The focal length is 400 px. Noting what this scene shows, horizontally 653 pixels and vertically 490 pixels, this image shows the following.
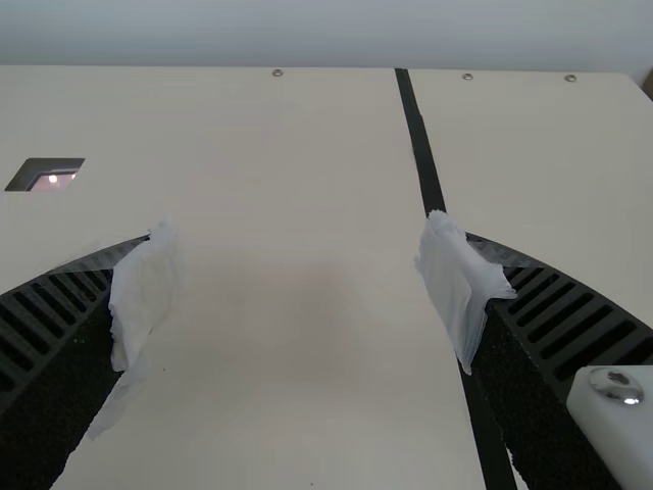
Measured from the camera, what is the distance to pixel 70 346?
0.075 metres

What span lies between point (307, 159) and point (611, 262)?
300 mm

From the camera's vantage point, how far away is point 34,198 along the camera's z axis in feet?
1.270

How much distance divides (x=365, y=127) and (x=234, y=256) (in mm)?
226

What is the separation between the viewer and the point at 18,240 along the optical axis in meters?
0.354

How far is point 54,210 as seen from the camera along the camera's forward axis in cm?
37.7

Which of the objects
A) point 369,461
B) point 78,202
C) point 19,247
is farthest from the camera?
point 78,202

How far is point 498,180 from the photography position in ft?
1.344

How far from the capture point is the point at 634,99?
508 millimetres

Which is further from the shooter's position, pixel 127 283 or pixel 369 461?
pixel 369 461

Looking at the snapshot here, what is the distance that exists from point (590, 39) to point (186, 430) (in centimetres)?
70.0

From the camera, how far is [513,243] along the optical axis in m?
0.359

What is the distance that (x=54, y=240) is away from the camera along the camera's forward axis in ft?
1.165

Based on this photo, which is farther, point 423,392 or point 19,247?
point 19,247

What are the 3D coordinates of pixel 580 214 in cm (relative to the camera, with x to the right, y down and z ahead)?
(24.3, -2.8, 38.1)

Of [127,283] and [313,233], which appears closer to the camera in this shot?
[127,283]

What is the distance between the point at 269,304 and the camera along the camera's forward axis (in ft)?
1.042

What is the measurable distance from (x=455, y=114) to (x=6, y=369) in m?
0.497

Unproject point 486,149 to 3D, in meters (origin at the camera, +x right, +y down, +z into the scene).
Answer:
(0.175, -0.104, 0.440)

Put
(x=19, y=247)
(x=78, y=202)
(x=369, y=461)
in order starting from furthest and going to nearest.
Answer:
1. (x=78, y=202)
2. (x=19, y=247)
3. (x=369, y=461)

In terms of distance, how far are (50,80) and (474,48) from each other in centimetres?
58.6

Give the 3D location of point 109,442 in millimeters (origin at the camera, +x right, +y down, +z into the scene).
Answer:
(-139, 127, 253)

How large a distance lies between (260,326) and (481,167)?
0.922ft
